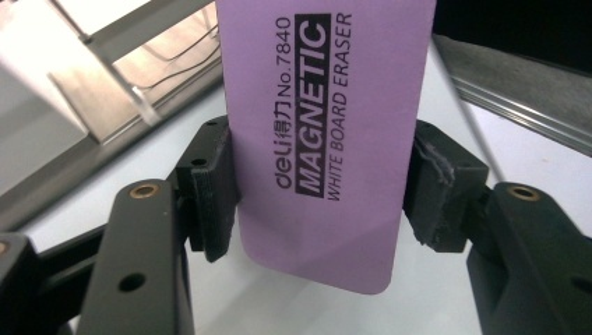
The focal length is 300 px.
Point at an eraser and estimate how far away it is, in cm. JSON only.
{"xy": [323, 59], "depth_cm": 7.9}
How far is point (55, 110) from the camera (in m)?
1.275
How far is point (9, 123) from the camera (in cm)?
118.5
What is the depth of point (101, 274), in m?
0.053
